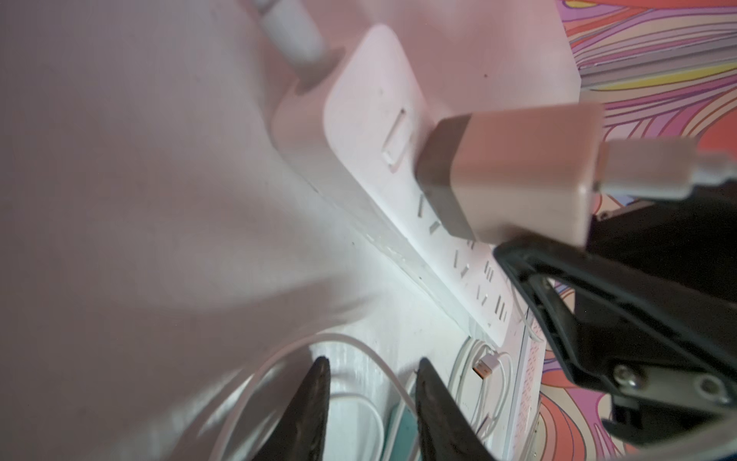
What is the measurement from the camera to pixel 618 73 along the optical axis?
1.708 ft

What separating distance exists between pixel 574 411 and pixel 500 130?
2.792 feet

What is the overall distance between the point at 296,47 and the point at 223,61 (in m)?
0.018

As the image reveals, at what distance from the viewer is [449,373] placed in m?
0.198

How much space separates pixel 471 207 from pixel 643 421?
0.111 m

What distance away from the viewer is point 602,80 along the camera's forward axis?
54.1 cm

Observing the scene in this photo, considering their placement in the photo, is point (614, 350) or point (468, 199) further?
point (614, 350)

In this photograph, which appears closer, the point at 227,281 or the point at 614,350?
the point at 227,281

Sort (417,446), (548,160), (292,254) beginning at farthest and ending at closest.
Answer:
(417,446)
(292,254)
(548,160)

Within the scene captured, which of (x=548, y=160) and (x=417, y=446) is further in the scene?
(x=417, y=446)

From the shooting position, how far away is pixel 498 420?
333mm

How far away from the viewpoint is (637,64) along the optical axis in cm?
49.8

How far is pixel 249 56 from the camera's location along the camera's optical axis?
0.222ft

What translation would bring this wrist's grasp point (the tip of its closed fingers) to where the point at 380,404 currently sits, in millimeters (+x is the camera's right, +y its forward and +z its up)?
(5, 40, -37)

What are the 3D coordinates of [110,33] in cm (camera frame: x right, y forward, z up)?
(-5.1, 5.0, 3.5)

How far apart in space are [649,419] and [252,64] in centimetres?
18.2

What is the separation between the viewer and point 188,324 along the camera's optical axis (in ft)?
0.218

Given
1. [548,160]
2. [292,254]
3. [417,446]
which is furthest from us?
[417,446]

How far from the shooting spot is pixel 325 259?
0.096 m

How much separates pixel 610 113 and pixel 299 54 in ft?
2.416

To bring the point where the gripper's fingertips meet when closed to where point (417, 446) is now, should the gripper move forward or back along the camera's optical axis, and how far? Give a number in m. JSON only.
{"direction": "forward", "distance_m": 0.036}

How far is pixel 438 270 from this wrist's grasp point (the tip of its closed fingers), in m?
0.046

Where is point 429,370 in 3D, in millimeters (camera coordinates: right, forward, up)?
(20, 85, -44)

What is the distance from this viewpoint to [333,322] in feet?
0.339

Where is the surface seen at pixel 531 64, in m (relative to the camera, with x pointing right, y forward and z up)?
(0.160, 0.255, 0.151)

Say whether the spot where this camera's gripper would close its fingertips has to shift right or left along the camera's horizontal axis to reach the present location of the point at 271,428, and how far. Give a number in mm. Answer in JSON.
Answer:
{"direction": "left", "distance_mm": 34}

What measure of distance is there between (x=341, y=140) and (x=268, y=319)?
2.26 inches
